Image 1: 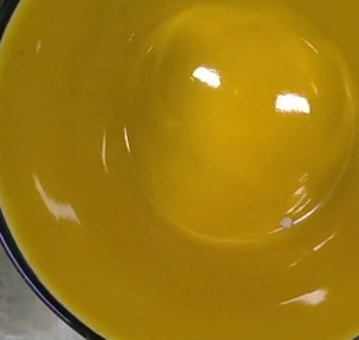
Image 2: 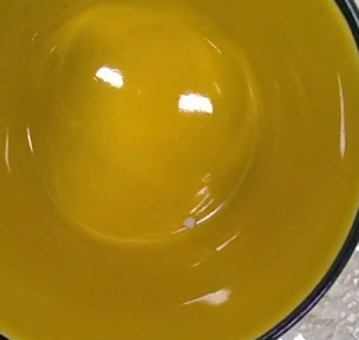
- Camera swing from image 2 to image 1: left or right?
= left
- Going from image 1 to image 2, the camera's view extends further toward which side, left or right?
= right
